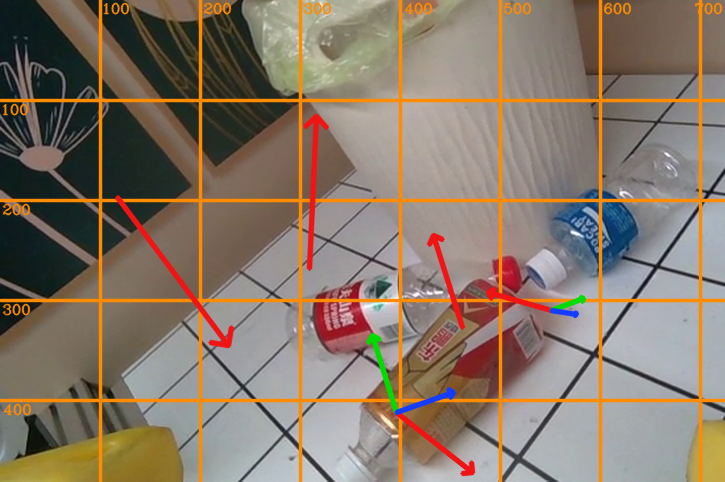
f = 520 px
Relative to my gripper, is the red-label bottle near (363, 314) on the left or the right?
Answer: Left.
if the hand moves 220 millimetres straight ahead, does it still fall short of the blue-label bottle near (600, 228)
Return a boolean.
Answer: True
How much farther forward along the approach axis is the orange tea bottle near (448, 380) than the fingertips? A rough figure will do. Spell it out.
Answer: Two hundred twenty-six millimetres.
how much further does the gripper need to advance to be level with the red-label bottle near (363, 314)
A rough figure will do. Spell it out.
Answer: Three hundred twenty-seven millimetres.
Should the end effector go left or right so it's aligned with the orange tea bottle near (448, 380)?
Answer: Right.
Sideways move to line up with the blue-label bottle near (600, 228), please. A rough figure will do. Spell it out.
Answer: Right: one hundred forty-one millimetres.
